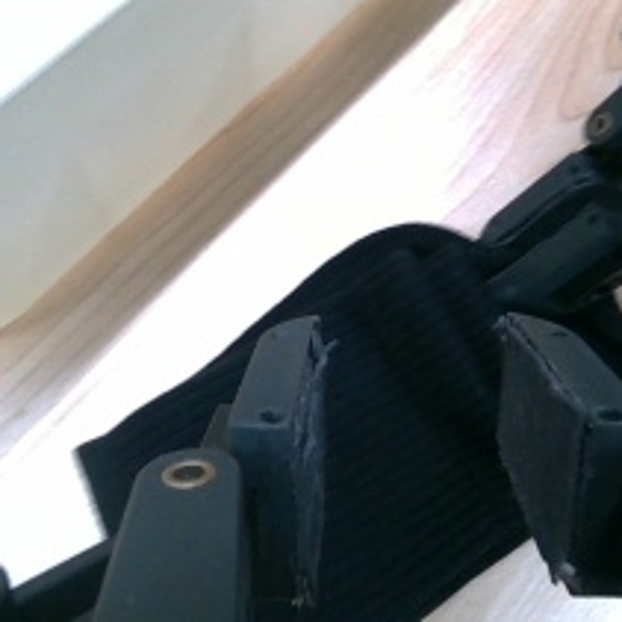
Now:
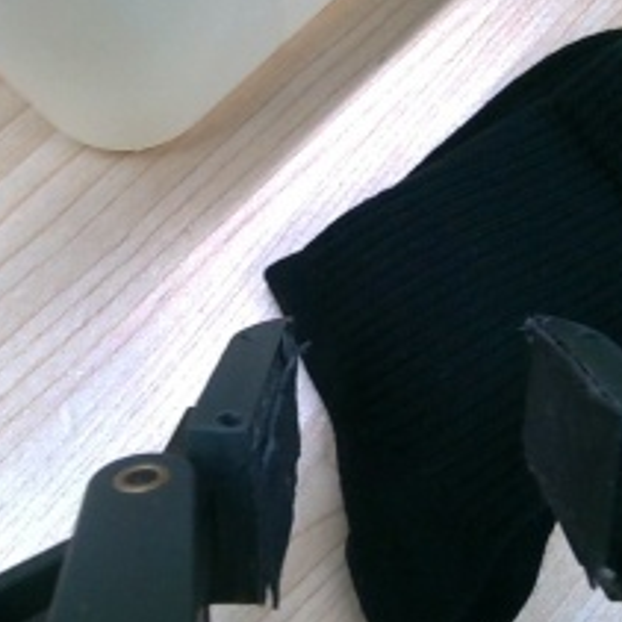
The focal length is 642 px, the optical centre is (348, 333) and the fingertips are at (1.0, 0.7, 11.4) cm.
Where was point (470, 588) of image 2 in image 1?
out of view
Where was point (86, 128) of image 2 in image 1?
out of view
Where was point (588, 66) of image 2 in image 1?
[377, 265]
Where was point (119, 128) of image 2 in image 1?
out of view
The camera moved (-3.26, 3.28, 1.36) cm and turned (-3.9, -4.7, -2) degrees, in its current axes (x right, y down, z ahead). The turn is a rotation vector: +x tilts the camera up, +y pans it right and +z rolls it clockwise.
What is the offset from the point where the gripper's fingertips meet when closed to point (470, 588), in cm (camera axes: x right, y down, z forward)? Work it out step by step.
Match in image 1: out of view, so can't triangulate
Depth by eye ≈ 11.9 cm
Right of the camera = (x − centre x) × depth / focal length = (470 − 348) × 11.9 / 642 = 2.3 cm
Down from the camera = (y − centre y) × depth / focal length = (588 − 333) × 11.9 / 642 = 4.7 cm
From the fingertips = (right, down, depth) − fingertips = (2.3, 4.7, 11.9) − (1.0, 0.7, 11.4) = (1.3, 4.0, 0.5) cm
Between the fingers? no
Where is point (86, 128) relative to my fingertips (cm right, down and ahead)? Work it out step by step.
Match in image 1: out of view, so can't triangulate
Depth by eye ≈ 14.9 cm
Right of the camera = (x − centre x) × depth / focal length = (86 − 348) × 14.9 / 642 = -6.1 cm
Down from the camera = (y − centre y) × depth / focal length = (128 − 333) × 14.9 / 642 = -4.8 cm
From the fingertips = (right, down, depth) − fingertips = (-6.1, -4.8, 14.9) − (1.0, 0.7, 11.4) = (-7.1, -5.5, 3.5) cm
Between the fingers? no
